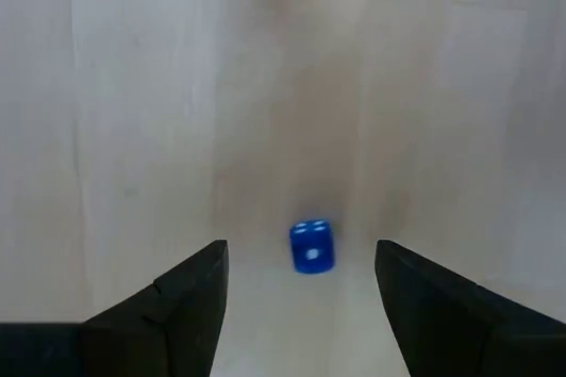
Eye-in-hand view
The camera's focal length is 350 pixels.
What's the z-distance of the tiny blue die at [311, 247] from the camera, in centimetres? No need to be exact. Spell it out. twelve centimetres
